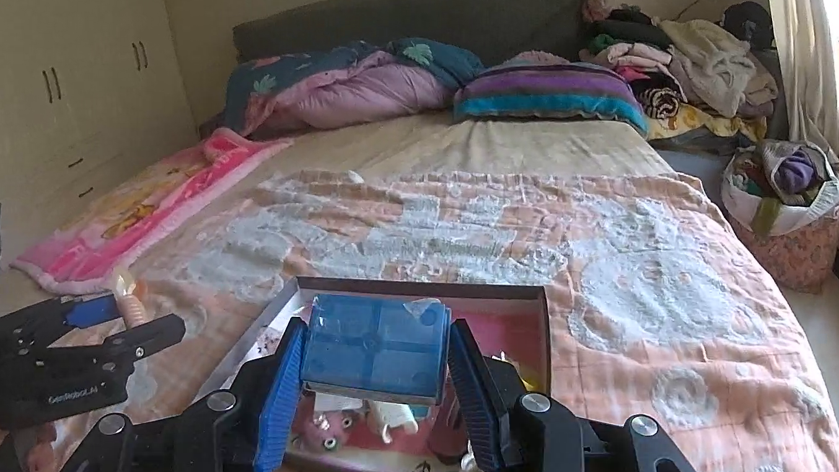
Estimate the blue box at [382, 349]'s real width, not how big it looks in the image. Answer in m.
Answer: It measures about 0.043 meters.
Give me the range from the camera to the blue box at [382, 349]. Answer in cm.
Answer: Around 11.1 centimeters.
